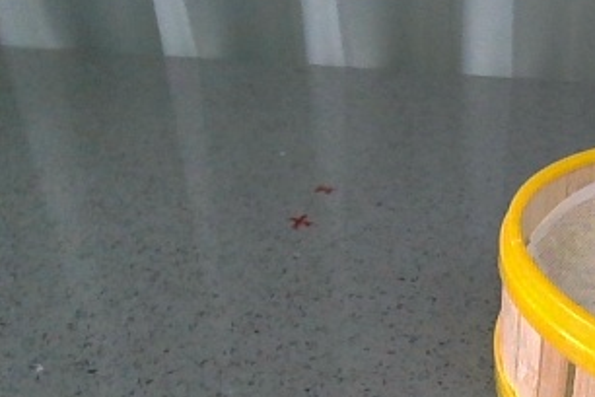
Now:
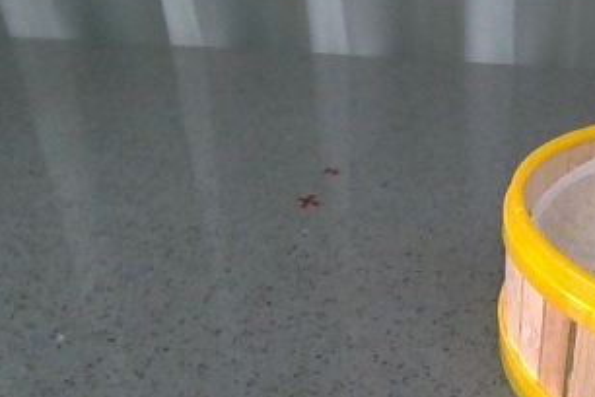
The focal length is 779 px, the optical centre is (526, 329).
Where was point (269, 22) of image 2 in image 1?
[264, 33]
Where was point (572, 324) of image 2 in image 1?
[570, 365]
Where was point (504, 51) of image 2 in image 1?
[502, 64]
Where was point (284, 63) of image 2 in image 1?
[279, 74]
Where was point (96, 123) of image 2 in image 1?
[85, 137]
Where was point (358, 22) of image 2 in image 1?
[355, 33]
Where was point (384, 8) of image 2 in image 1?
[380, 20]
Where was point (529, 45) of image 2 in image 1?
[528, 58]
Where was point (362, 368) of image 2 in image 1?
out of view
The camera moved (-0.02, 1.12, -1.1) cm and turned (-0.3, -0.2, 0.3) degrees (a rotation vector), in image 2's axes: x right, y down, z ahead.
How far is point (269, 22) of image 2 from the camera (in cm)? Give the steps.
In image 1: (264, 33)
Lens distortion: small
Corrected for the turn = (264, 33) rotated by (0.3, 0.2, -0.3) degrees = (265, 30)
Shift in y = 30 - 22 = 8 px, too small to triangulate
Estimated depth ≈ 71.8 cm
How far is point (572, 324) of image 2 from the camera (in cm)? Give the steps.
In image 1: (570, 365)
Lens distortion: small
Corrected for the turn = (570, 365) rotated by (0.3, 0.2, -0.3) degrees = (573, 361)
Shift in y = 361 - 324 = 37 px
Pixels from centre = 361 - 329 = 32 px
Depth = (focal length × move down - pixels from centre × move ahead) / shift = (779 × 1.12 - 32 × (-1.1)) / 37 = (872.48 - (-35.2)) / 37 = 907.68 / 37 = 24.5 cm
